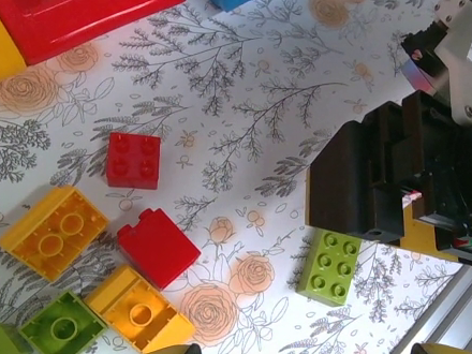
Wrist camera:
Question: Counting pixel rows from the top of the image, which of the orange brick at (x=139, y=309) or the red four-stud brick at (x=132, y=159) has the lower row index?
Answer: the red four-stud brick

Question: From the viewpoint of someone looking out from the camera, is the orange brick at (x=139, y=309) on their right or left?
Answer: left

Question: Would the yellow-orange brick at (x=53, y=232) appear on the right or left if this photo were shown unmirrored?
Answer: left

Question: If this photo were flipped horizontally, which side would the green square brick at (x=62, y=328) be on, right or left?
Answer: right

Question: If y increases upward from the bottom of the image, is the y of the yellow-orange brick at (x=53, y=232) minus the y of the green square brick at (x=62, y=328) negative or positive?
Answer: positive

Question: A bar sliding in from the right side of the image would reach which one last, the orange brick at (x=139, y=309) or the green square brick at (x=62, y=328)?
Answer: the green square brick

